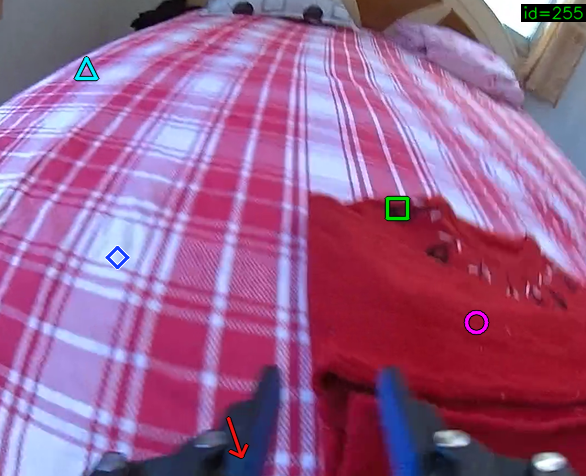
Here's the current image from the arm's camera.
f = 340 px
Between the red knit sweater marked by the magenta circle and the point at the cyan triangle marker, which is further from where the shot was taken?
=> The point at the cyan triangle marker is deeper.
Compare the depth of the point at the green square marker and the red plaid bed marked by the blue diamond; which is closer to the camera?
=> The closer one is the red plaid bed marked by the blue diamond.
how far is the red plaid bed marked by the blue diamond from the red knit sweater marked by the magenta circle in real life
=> That's roughly 0.267 meters.
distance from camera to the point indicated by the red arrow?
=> That's 0.066 meters.
